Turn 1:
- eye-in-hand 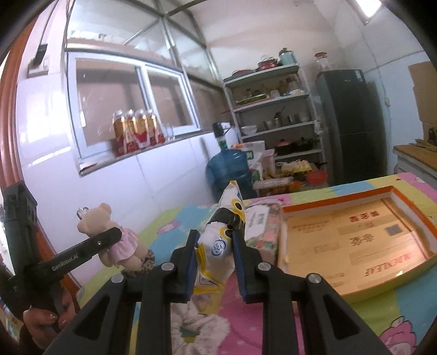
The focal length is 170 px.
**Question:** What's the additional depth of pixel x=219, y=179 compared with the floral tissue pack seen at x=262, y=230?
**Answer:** 891 millimetres

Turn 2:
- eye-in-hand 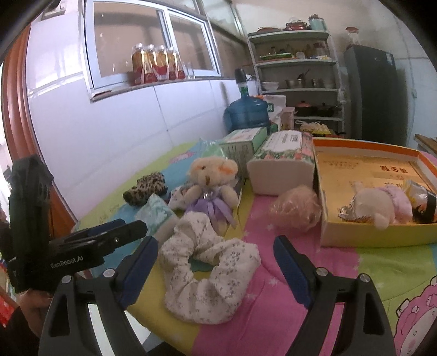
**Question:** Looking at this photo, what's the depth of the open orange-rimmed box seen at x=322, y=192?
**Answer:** 149 millimetres

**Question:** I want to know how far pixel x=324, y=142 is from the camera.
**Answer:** 268 millimetres

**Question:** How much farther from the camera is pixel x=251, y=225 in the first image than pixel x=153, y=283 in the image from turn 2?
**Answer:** 128 millimetres

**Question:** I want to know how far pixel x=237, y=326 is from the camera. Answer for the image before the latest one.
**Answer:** 161 millimetres

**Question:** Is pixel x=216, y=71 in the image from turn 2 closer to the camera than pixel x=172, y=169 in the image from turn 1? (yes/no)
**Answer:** no

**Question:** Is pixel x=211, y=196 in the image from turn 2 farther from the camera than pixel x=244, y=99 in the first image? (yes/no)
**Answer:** no

